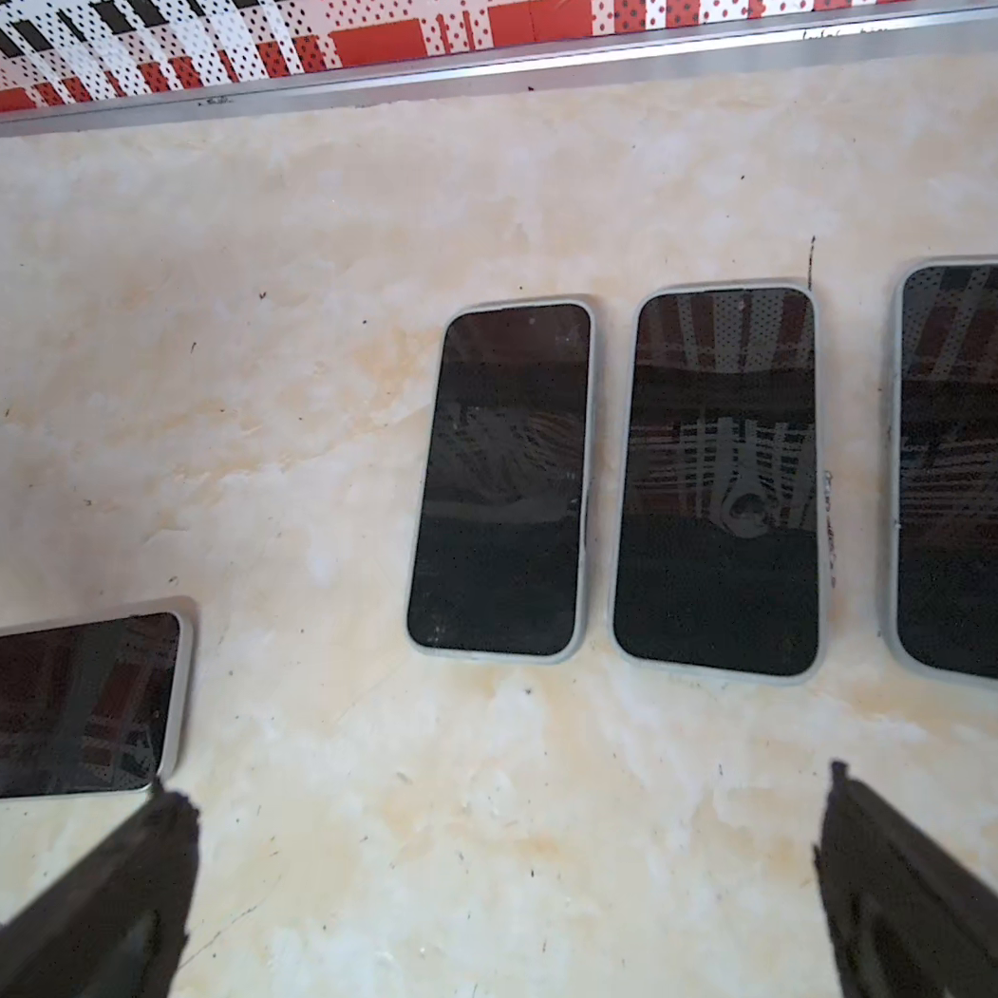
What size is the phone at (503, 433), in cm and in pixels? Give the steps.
Real size ~ 14.8 cm
Endpoints: (493, 657), (509, 305)
Size in the image = sqrt((509 - 493)**2 + (657 - 305)**2) = 352 px
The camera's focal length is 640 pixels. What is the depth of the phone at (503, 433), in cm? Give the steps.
Distance = focal length * real size / size in the image = 640 * 14.8 / 352 = 26.9 cm
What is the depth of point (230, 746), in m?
0.270
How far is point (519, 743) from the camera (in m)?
0.239
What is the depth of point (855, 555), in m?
0.230
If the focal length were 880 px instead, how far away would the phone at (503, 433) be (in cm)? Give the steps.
Distance = focal length * real size / size in the image = 880 * 14.8 / 352 = 37.0 cm
